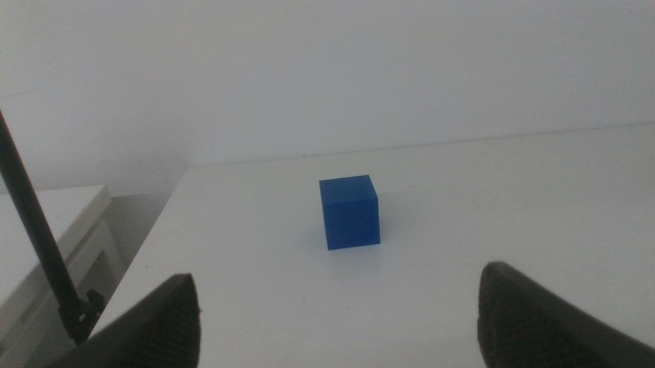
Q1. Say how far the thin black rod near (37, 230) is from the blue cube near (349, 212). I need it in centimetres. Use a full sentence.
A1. The thin black rod near (37, 230) and the blue cube near (349, 212) sit about 27.4 centimetres from each other.

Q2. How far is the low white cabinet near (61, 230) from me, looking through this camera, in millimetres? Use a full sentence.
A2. The camera sees the low white cabinet near (61, 230) at a depth of 523 millimetres.

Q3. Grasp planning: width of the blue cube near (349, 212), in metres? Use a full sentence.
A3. The blue cube near (349, 212) is approximately 0.049 metres in width.

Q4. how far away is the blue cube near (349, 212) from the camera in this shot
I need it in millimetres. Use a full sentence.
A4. The blue cube near (349, 212) lies at roughly 418 millimetres from the camera.

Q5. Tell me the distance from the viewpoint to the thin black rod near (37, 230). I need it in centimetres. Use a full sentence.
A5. In this image, the depth of the thin black rod near (37, 230) is roughly 40.8 centimetres.

